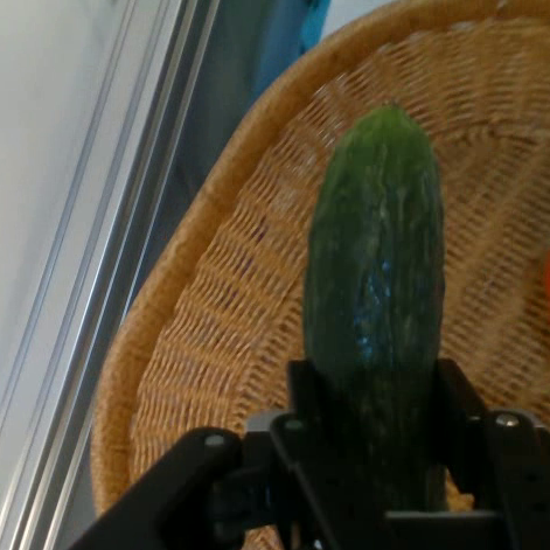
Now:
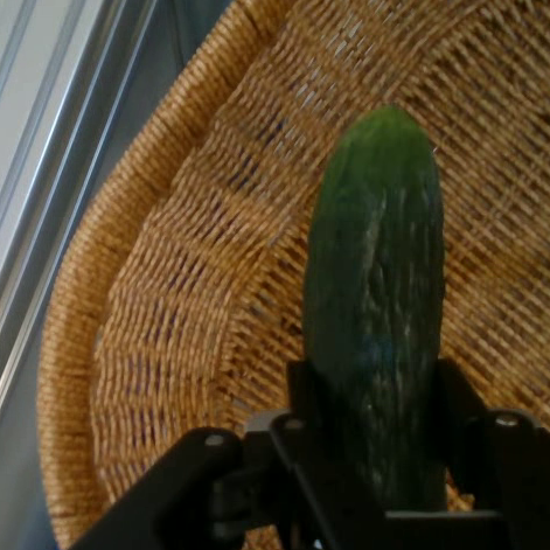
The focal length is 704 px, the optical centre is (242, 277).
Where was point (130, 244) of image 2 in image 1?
[147, 355]
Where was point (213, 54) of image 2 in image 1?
[191, 221]
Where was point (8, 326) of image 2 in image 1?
[67, 437]
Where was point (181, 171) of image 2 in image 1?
[179, 300]
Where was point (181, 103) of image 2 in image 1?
[173, 255]
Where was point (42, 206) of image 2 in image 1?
[88, 340]
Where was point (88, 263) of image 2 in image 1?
[118, 371]
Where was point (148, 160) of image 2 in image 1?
[155, 295]
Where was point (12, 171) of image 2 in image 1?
[65, 316]
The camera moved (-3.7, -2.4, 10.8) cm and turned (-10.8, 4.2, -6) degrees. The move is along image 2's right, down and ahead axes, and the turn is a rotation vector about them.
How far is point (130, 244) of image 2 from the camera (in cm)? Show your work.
Match in image 1: (147, 355)
Lens distortion: small
Without the rotation = (147, 355) rotated by (10.8, -4.2, 6) degrees = (93, 209)
Disparity in x = 93 - 130 = -37 px
Pixels from centre = 93 - 242 = -149 px
Depth = (focal length × move right - pixels from centre × move ahead) / disparity = (704 × (-3.7) - (-149) × 10.8) / (-37) = (-2604.8 - (-1609.2)) / (-37) = -995.6 / (-37) = 26.9 cm
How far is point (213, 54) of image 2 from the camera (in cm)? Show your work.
Match in image 1: (191, 221)
Lens distortion: small
Without the rotation = (191, 221) rotated by (10.8, -4.2, 6) degrees = (150, 75)
Disparity in x = 150 - 213 = -63 px
Pixels from centre = 150 - 242 = -92 px
Depth = (focal length × move right - pixels from centre × move ahead) / disparity = (704 × (-3.7) - (-92) × 10.8) / (-63) = (-2604.8 - (-993.6)) / (-63) = -1611.2 / (-63) = 25.6 cm
